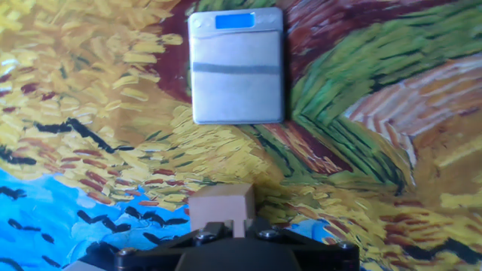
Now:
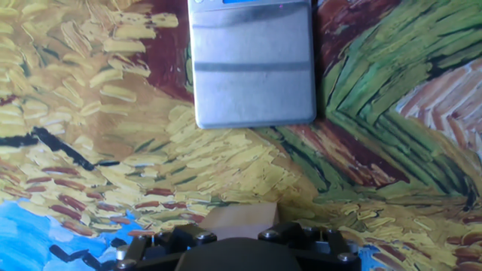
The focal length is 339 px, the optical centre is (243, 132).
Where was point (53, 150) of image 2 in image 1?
[82, 136]
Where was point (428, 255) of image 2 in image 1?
[365, 229]
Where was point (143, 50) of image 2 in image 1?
[155, 61]
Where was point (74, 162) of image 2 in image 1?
[98, 146]
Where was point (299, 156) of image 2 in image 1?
[271, 148]
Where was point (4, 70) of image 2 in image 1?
[47, 72]
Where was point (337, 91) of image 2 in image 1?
[301, 99]
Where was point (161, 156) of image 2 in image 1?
[166, 145]
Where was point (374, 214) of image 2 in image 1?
[326, 195]
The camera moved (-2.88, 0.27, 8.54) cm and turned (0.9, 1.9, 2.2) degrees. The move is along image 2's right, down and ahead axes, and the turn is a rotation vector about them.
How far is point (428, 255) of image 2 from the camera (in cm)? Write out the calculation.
In image 1: (365, 229)
Lens distortion: small
Without the rotation = (365, 229) rotated by (-0.9, -1.9, -2.2) degrees = (357, 229)
Parallax in x = 357 - 428 = -71 px
Pixels from centre = 357 - 243 = 114 px
Depth = (focal length * move right - pixels from centre * move ahead) / parallax = (339 * (-2.88) - 114 * 8.54) / (-71) = (-976.32 - 973.56) / (-71) = -1949.88 / (-71) = 27.5 cm
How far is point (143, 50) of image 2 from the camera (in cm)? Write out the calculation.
In image 1: (155, 61)
Lens distortion: small
Without the rotation = (155, 61) rotated by (-0.9, -1.9, -2.2) degrees = (141, 70)
Parallax in y = 70 - 50 = 20 px
Pixels from centre = 70 - 132 = -62 px
Depth = (focal length * move down - pixels from centre * move ahead) / parallax = (339 * 0.27 - (-62) * 8.54) / 20 = (91.53 - (-529.48)) / 20 = 621.01 / 20 = 31.1 cm
